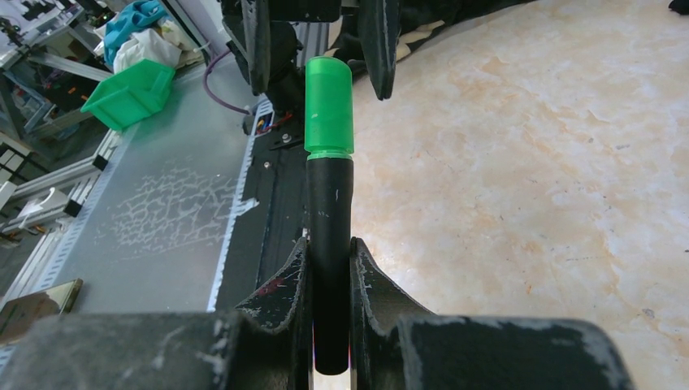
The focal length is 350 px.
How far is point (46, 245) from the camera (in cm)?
64.9
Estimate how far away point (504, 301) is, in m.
0.286
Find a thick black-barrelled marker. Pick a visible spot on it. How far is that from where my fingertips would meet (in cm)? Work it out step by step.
Where the fingertips would meet: pixel (335, 246), depth ≈ 14.9 cm
Thick black-barrelled marker: pixel (328, 142), depth ≈ 11.5 cm
Ahead = object depth − fingertip depth = 11.5 − 14.9 = -3.4 cm
Right of the fingertips ≈ -0.1 cm
Down from the fingertips ≈ -3.8 cm
Straight-line distance = √(ahead² + right² + down²) = √((-3.4)² + (-0.1)² + (-3.8)²) = 5.1 cm
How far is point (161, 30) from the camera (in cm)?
85.2
